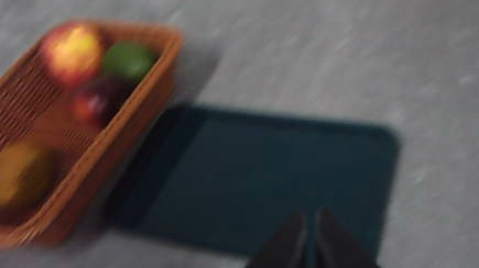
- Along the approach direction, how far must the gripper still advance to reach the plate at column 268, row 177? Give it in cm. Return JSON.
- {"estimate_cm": 32.0}
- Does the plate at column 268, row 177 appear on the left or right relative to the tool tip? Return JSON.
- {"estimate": "left"}
